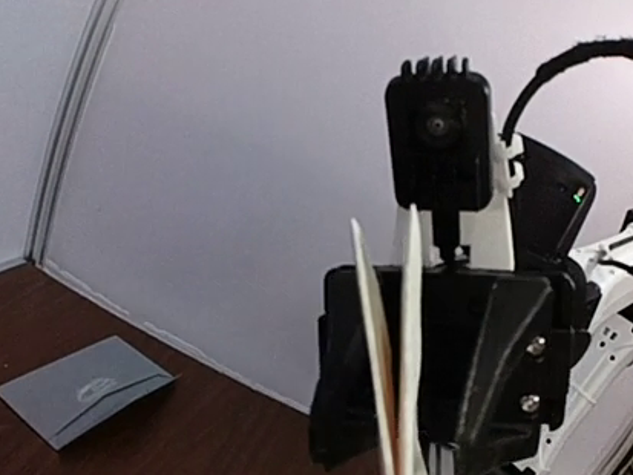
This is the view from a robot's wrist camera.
From where the camera sits, does the point at (22, 448) lie nearer than the point at (353, 282)?
=> No
Please tell me the depth of the point at (612, 432) as seen from the camera. Give it in inches. Leave out the unit.
=> 26.3
How far is the point at (365, 201) from me, looking through this camera in inches? Leave out the unit.
=> 27.1
Give me the range from the camera to the point at (60, 28). Give it in inches. Leave out the unit.
=> 26.0
Distance from the point at (22, 448) to the point at (353, 282) in inches? Leave out the unit.
=> 17.2
